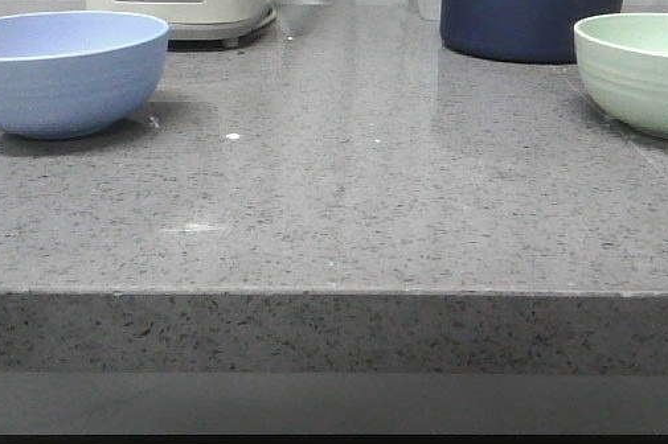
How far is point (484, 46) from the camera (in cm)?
55.3
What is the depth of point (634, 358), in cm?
25.5
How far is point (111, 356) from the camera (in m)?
0.256
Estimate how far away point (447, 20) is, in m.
0.578
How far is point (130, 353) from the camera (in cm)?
25.5
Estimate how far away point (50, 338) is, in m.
0.252
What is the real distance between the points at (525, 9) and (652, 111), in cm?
20.1
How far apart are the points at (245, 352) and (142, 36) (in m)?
0.269
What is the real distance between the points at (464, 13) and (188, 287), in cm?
39.5
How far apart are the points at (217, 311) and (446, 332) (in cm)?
8.8
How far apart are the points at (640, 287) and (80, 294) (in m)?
0.211
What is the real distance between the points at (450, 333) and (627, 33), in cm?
29.7
